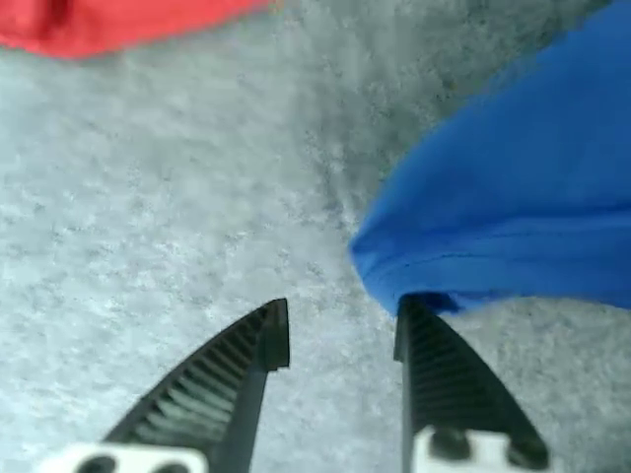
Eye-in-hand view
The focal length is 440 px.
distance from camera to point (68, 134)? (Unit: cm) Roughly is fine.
17 cm

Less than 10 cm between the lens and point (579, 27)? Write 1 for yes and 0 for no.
0

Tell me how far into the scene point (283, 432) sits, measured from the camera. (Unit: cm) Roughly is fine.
19 cm

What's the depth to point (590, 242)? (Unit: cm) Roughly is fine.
14 cm

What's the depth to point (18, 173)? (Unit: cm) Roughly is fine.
18 cm

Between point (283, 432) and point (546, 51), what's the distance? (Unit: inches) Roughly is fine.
7 in

